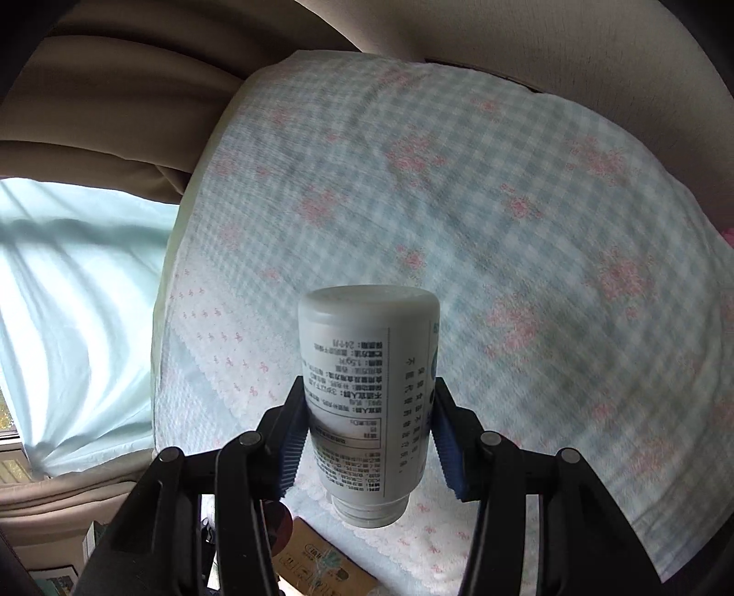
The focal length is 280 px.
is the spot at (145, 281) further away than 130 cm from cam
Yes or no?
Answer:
No
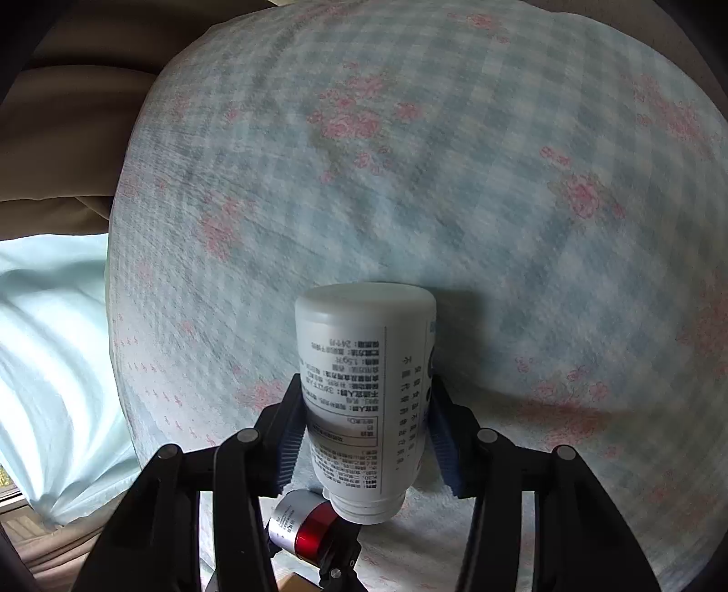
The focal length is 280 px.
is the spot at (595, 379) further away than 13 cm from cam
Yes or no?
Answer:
No
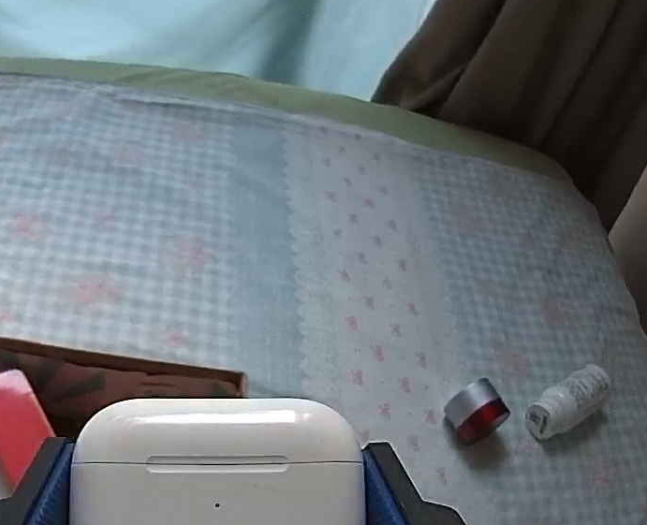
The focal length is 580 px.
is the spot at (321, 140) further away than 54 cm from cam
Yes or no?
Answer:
Yes
